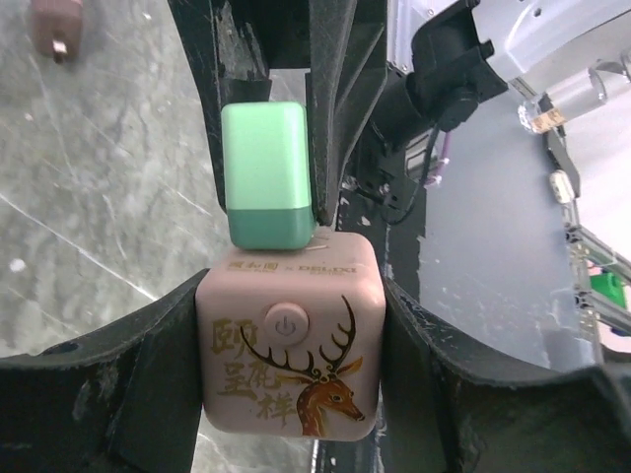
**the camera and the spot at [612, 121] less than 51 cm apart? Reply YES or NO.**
NO

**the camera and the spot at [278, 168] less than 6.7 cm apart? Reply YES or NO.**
NO

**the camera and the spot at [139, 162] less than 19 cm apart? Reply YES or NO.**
NO

